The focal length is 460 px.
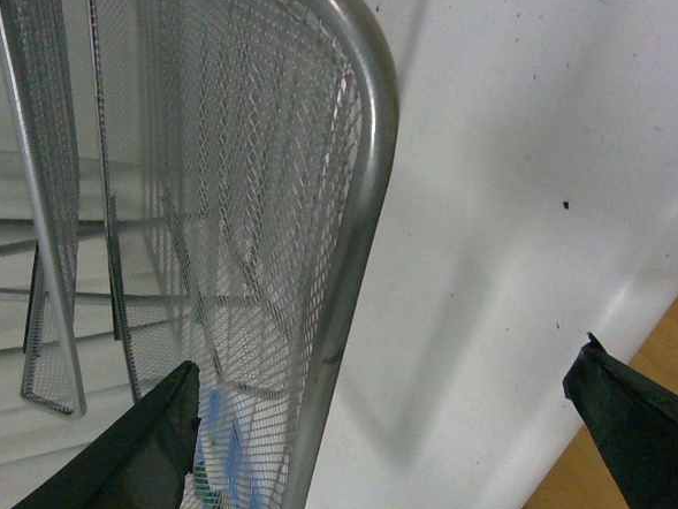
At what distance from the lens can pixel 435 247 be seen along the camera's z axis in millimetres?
210

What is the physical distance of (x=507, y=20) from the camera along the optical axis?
0.166 metres

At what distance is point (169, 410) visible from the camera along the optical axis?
0.272ft

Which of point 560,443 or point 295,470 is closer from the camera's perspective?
point 295,470

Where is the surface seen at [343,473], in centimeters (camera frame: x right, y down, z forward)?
(0.3, 15.0, 31.1)

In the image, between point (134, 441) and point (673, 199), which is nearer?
point (134, 441)

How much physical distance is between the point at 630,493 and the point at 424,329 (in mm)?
136

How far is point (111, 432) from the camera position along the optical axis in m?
0.075

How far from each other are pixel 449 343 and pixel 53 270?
17.1 centimetres

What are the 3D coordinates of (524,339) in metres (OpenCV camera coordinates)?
(0.068, 0.031, 0.169)

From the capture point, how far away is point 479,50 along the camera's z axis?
0.179m

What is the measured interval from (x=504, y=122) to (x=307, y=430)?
0.129 metres

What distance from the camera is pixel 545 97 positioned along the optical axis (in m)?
0.155

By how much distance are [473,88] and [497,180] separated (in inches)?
1.54

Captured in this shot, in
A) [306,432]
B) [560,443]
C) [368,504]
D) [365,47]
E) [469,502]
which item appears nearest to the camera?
[365,47]

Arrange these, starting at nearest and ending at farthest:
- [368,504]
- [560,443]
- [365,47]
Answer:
[365,47] → [560,443] → [368,504]

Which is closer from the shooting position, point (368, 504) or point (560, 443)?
point (560, 443)

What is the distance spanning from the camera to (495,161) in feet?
0.575

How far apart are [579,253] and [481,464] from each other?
102 mm

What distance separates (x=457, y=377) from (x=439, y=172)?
0.091 metres

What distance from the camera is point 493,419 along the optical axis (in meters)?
0.186

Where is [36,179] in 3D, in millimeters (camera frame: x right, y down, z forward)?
(-114, -28, 169)

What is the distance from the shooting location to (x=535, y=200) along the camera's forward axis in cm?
16.1
